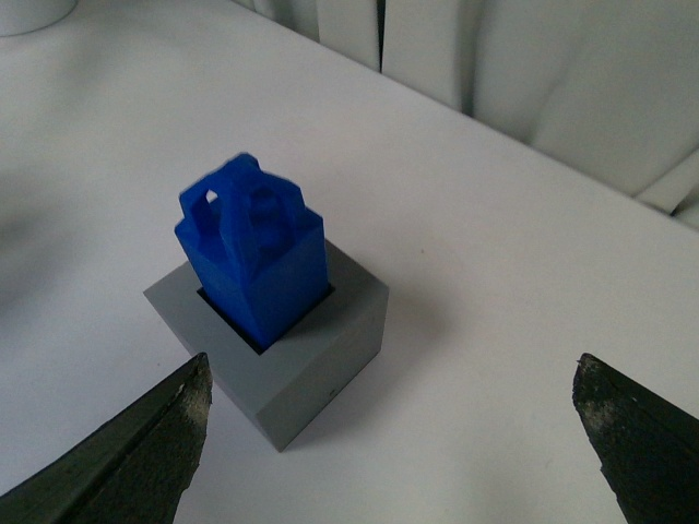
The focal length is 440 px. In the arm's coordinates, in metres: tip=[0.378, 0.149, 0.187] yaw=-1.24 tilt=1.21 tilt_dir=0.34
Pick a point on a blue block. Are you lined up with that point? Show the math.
Blue block: at (248, 234)
Where the gripper would land, going straight down: (359, 514)
Offset right in the picture ≈ -0.047 m
Offset up in the picture ≈ 0.065 m
Picture right, in the arm's axes = (cos(yaw), sin(yaw)) = (cos(-1.24), sin(-1.24)) = (0.325, -0.946)
Picture up, in the arm's axes = (-sin(yaw), cos(yaw)) = (0.946, 0.325)
Move = offset right × picture right + offset up × picture up = -0.047 × (0.325, -0.946) + 0.065 × (0.946, 0.325) = (0.046, 0.066) m
New position = tip + move = (0.378, 0.149) + (0.046, 0.066) = (0.424, 0.215) m
Length of the move = √(0.046² + 0.066²) = 0.080 m
Lined up (within 0.02 m)? 0.080 ≥ 0.02, so no
